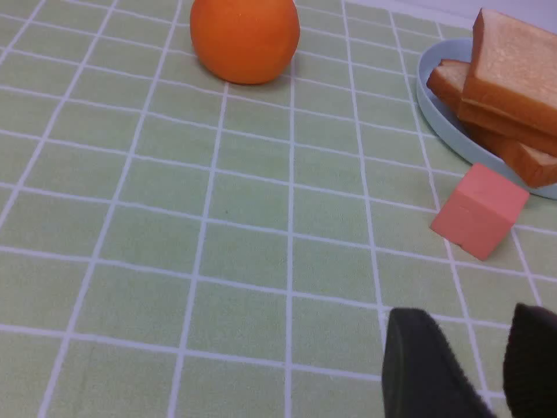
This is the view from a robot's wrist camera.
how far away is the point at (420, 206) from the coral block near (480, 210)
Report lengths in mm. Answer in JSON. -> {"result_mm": 49}
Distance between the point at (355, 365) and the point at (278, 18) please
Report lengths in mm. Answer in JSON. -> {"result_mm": 219}
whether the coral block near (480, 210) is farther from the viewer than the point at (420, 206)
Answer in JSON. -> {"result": false}
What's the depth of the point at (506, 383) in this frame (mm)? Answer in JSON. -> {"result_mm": 114}
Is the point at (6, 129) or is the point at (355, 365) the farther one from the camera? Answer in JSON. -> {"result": "point at (6, 129)"}
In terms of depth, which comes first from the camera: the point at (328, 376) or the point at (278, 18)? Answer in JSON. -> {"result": "point at (328, 376)"}
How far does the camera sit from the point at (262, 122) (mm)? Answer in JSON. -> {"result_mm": 357}
